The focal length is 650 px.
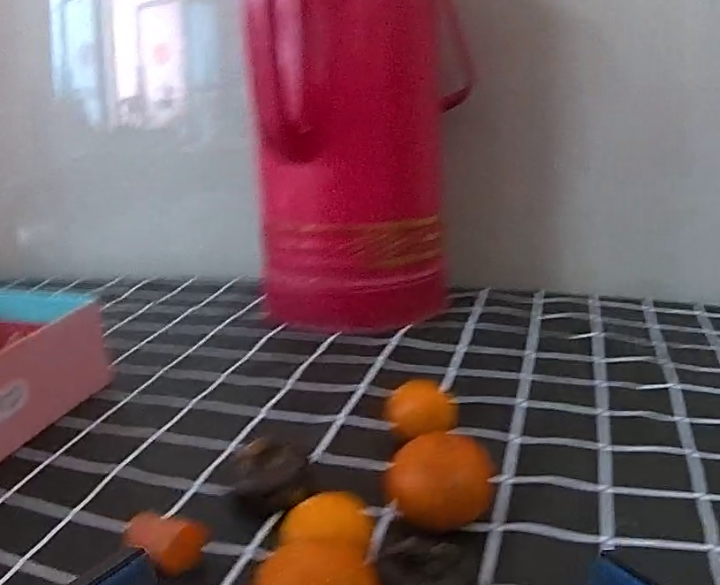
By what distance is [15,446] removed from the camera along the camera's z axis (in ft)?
1.028

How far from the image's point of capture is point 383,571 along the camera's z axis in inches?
7.58

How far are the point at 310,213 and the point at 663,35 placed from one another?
326mm

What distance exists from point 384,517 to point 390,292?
227 millimetres

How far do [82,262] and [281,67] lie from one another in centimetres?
39.7

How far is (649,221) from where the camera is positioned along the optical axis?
0.519 metres

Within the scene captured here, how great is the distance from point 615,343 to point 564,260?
138 millimetres

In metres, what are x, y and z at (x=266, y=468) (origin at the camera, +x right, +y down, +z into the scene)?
(-0.038, 0.071, 0.260)

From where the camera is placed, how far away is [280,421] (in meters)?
0.338

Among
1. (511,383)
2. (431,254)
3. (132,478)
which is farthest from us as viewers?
(431,254)

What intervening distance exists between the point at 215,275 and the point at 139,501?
0.397 m

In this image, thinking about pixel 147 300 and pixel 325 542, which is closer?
pixel 325 542

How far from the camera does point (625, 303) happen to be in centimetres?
50.6

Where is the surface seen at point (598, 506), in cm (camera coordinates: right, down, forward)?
(10.0, 8.7, 25.2)

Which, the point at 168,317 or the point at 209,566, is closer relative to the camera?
the point at 209,566

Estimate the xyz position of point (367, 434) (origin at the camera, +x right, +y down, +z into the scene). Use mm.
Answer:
(4, 70, 322)

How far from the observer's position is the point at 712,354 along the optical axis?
404 millimetres

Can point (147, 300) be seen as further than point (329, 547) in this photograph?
Yes

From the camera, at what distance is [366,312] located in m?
0.461

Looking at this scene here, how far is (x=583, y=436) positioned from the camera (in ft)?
1.011

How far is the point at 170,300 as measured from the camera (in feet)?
1.854

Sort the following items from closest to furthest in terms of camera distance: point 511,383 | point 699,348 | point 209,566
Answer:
point 209,566, point 511,383, point 699,348

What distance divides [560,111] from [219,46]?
315 mm
